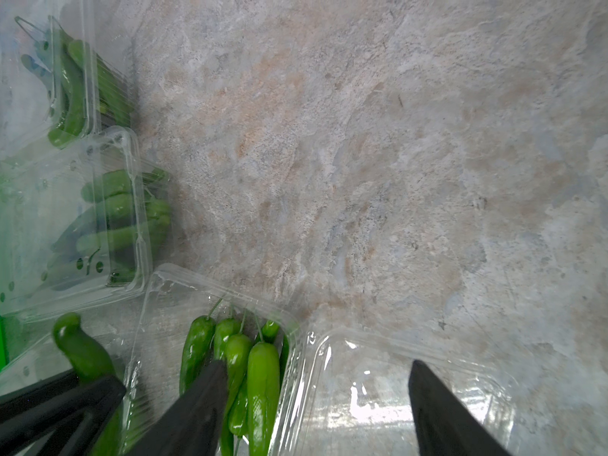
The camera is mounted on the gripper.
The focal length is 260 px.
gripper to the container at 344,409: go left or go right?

Right.

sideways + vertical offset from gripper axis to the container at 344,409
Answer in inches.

It's 0.6 inches right and 4.7 inches down.

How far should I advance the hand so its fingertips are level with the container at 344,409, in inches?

Close to 2.2 inches.

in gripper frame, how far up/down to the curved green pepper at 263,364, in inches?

It's 3.2 inches down in the gripper's frame.

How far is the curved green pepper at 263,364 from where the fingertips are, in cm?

11.2 centimetres away.

